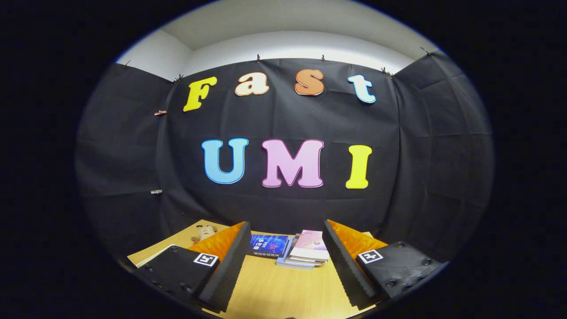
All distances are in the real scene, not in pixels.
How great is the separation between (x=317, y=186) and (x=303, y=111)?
1.792 feet

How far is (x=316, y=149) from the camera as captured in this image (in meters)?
0.865

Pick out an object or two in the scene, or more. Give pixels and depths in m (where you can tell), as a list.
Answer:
- wooden tabletop (283, 288)
- small plush toy (204, 232): 0.652 m
- dark blue book (268, 244): 0.609 m

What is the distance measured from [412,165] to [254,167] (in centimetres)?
110.0

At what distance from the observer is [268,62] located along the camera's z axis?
0.866 metres

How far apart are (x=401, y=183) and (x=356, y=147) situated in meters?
0.477

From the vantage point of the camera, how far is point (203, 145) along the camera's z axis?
2.955 ft

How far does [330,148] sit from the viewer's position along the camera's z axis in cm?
86.5

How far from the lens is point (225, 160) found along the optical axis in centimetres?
89.4

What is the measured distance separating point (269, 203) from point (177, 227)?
2.986 feet

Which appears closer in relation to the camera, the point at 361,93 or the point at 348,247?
the point at 348,247

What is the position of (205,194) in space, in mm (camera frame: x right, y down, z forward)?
(-608, 249, 933)

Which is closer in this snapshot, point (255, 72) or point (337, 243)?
point (337, 243)

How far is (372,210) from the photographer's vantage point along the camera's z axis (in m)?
0.864

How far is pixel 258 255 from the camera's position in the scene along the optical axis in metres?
0.547

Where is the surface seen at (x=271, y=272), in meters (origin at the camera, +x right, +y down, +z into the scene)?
(-0.068, 0.526, 0.454)

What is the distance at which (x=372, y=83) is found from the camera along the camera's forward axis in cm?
84.2
